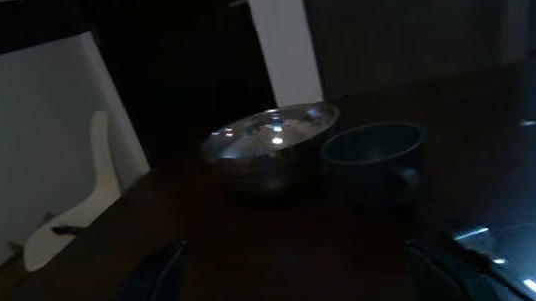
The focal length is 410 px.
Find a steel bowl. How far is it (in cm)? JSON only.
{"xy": [255, 142], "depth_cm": 51.8}
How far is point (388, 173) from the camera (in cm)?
32.7
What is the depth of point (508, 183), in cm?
34.2
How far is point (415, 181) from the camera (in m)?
0.332
